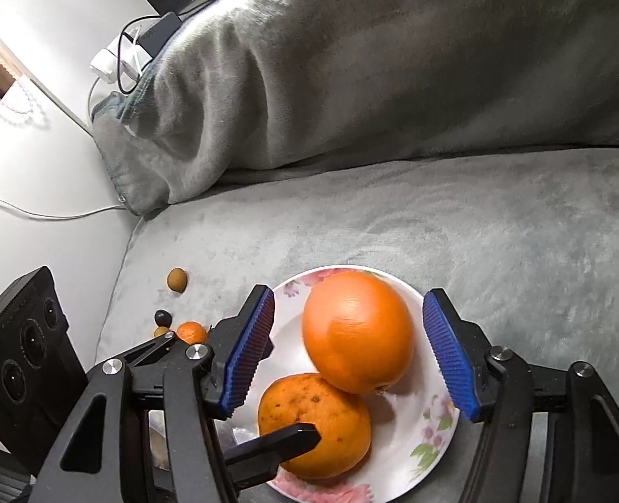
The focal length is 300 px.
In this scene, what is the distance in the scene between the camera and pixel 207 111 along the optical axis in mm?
277

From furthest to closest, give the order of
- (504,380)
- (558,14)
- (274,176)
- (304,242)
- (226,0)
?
(274,176) → (304,242) → (226,0) → (558,14) → (504,380)

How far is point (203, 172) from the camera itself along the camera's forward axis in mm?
355

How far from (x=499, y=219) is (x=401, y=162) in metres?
0.11

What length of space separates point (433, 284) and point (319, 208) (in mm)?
136

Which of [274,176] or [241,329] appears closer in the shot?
[241,329]

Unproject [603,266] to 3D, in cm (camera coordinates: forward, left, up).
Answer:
(13.3, -19.7, -1.8)

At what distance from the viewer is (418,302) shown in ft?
0.58

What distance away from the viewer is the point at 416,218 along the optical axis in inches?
9.23

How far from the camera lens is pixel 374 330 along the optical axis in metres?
0.15

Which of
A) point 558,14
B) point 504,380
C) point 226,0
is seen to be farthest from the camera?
point 226,0

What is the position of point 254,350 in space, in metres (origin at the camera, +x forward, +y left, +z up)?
(0.098, 0.019, -0.034)

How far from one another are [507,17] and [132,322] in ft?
1.81

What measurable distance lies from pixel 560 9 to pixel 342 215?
0.24 m

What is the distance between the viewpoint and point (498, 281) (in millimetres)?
179

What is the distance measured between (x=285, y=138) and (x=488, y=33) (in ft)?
0.65

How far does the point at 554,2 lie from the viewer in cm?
8.2

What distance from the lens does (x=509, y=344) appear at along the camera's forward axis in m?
0.16

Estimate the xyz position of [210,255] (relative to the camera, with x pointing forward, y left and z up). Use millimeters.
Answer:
(361, 123, -7)

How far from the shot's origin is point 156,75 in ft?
0.81

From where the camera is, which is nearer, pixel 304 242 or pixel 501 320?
pixel 501 320

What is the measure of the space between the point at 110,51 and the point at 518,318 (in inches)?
20.63

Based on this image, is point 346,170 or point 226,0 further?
point 346,170
